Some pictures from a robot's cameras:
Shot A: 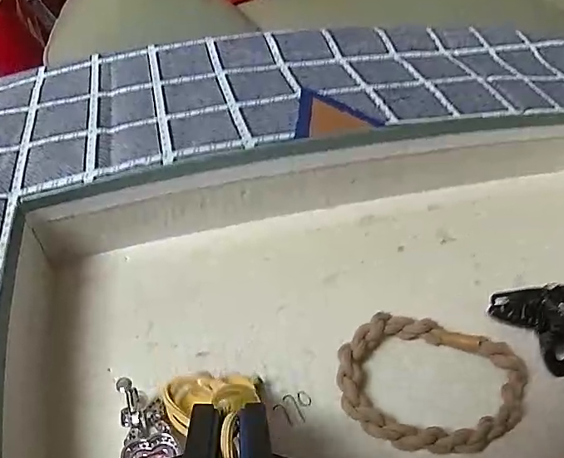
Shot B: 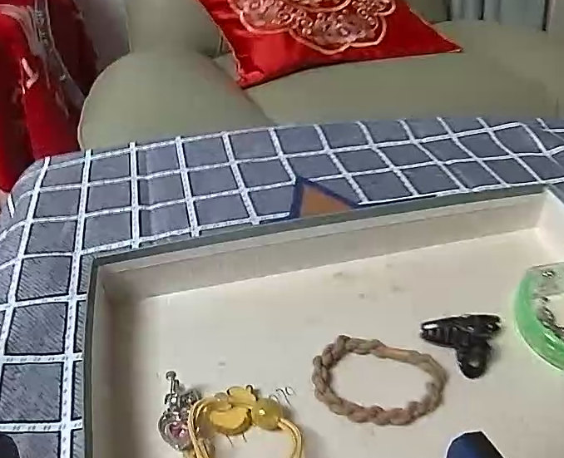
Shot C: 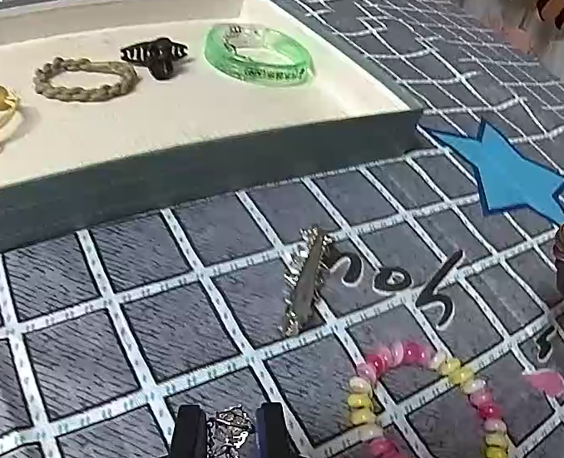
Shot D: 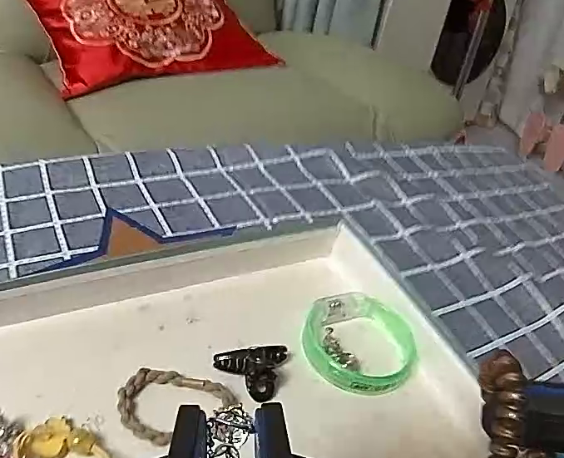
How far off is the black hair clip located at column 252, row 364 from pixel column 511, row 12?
231.9 centimetres
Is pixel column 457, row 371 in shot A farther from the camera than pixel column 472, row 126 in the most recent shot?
No
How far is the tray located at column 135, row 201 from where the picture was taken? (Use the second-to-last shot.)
21.4 centimetres
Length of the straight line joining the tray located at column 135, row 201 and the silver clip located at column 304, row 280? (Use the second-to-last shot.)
7.9 centimetres
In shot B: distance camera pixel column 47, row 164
41.3 centimetres
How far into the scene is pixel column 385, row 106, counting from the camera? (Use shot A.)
27.5 centimetres
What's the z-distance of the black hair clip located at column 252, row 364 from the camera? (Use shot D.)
27.0 centimetres
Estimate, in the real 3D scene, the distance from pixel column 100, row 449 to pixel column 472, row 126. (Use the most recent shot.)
246.5 centimetres
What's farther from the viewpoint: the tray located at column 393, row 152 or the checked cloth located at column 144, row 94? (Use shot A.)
The checked cloth
